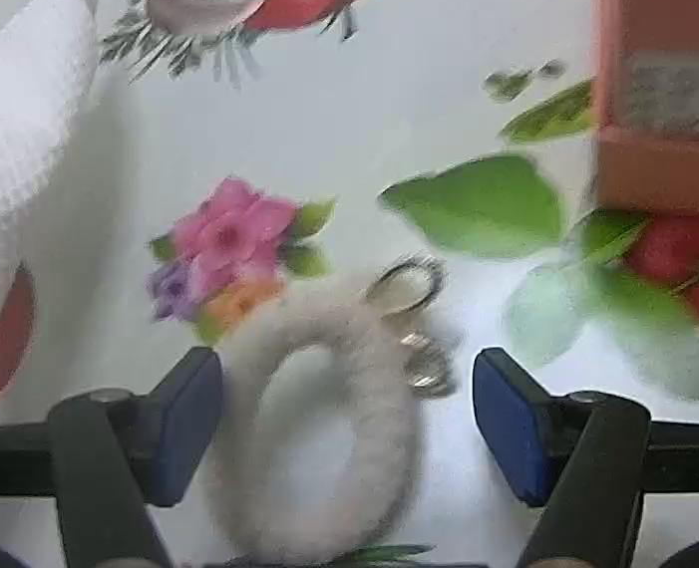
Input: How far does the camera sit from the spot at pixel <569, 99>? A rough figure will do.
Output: 9 inches or so.
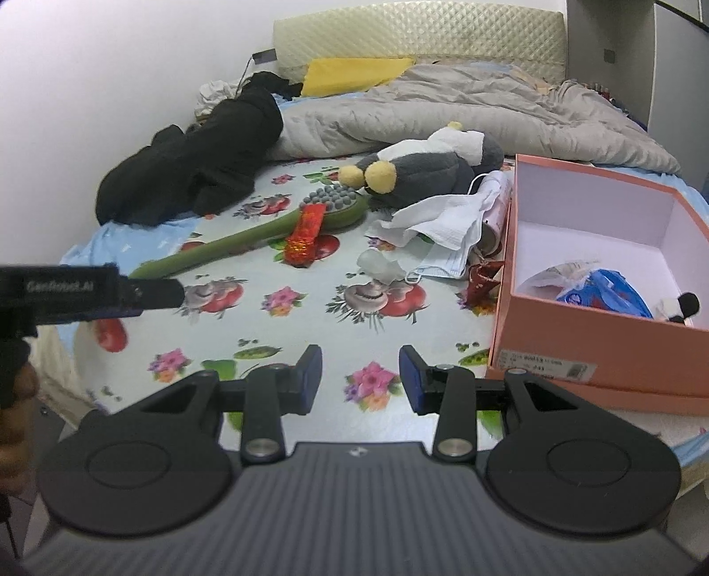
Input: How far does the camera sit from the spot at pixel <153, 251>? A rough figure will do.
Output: 23 inches or so.
